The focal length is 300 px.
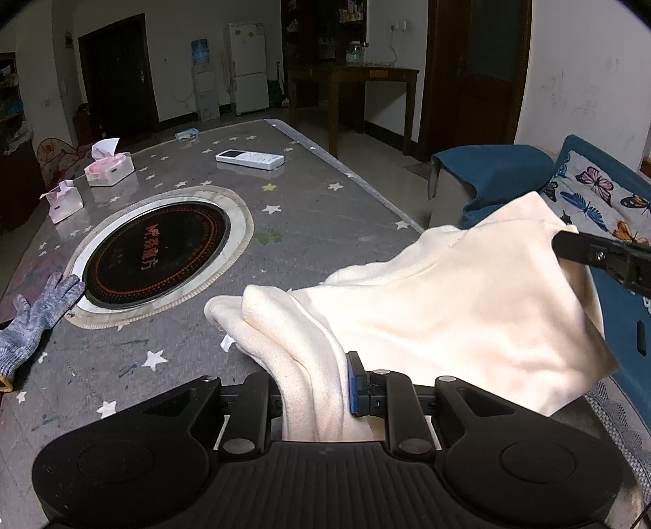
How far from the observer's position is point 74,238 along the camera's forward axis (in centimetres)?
40.6

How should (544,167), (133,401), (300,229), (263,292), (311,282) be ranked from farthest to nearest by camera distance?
(544,167) > (300,229) > (311,282) > (133,401) > (263,292)

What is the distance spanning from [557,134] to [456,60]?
107.1cm

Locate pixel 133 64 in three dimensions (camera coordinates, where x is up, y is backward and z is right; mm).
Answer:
(3175, -2754, -2774)

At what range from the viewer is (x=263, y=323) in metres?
0.132

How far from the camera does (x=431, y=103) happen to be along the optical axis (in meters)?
1.881

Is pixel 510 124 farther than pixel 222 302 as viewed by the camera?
Yes

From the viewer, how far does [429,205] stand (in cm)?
177.7

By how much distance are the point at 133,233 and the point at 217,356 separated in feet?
0.983

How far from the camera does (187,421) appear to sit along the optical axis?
0.065 meters

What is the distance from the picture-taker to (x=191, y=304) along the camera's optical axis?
0.957 feet

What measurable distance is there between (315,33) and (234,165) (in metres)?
4.253

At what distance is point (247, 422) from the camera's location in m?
0.070

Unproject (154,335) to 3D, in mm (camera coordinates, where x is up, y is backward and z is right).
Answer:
(-49, -261, -171)

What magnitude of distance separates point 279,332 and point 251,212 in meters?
0.328

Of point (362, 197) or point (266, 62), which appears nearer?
point (362, 197)

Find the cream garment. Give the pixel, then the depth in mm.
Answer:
[447, 309], 175 mm

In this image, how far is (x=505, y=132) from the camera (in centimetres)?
147.5
